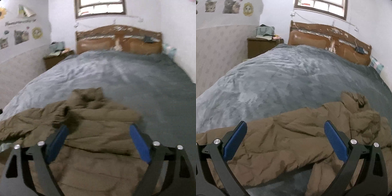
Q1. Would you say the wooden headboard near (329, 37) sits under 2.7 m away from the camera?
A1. Yes

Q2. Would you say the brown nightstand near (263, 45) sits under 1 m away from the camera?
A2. No

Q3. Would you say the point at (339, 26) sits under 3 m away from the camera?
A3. Yes

